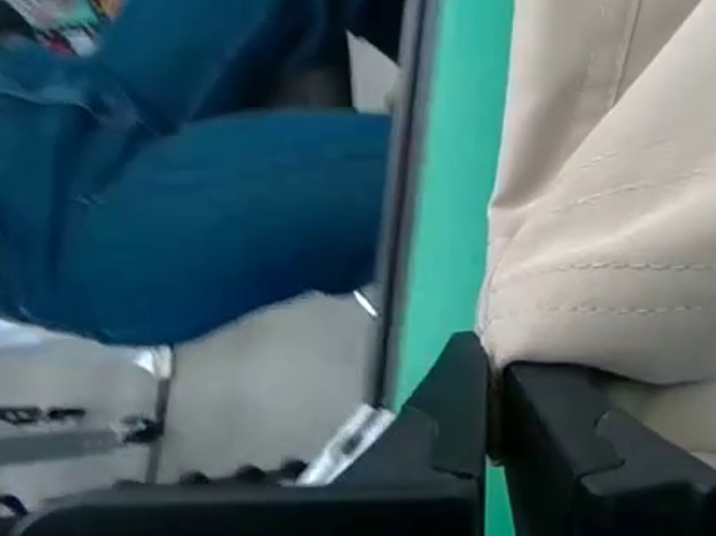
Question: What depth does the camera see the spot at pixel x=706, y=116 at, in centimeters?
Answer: Around 10.1 centimeters.

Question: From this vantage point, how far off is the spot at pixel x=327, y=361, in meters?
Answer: Roughly 1.576 meters.

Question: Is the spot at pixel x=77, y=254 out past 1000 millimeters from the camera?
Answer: No.

